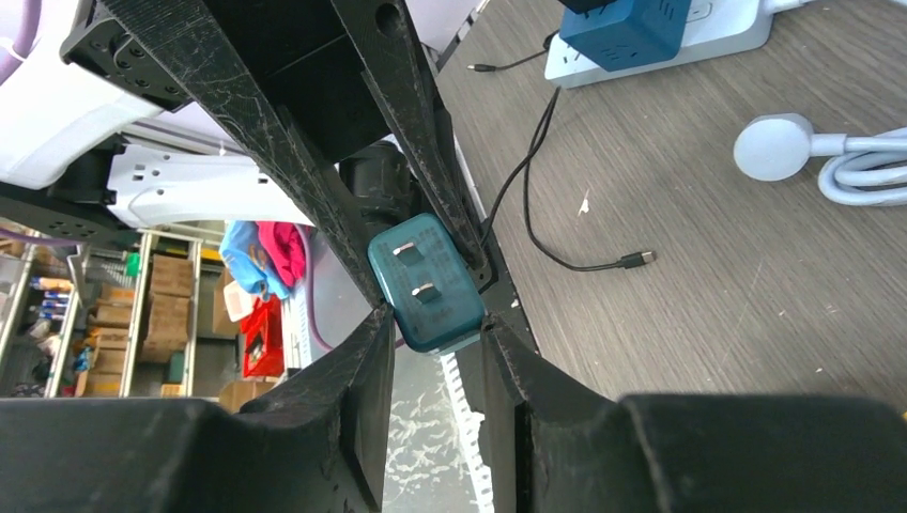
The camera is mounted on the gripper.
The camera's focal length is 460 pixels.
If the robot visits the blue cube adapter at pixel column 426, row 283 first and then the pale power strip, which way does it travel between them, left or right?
right
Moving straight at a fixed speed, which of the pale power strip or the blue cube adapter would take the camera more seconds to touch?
the pale power strip
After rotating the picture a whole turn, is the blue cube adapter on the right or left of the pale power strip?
left
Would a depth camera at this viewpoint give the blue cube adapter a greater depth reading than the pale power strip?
no
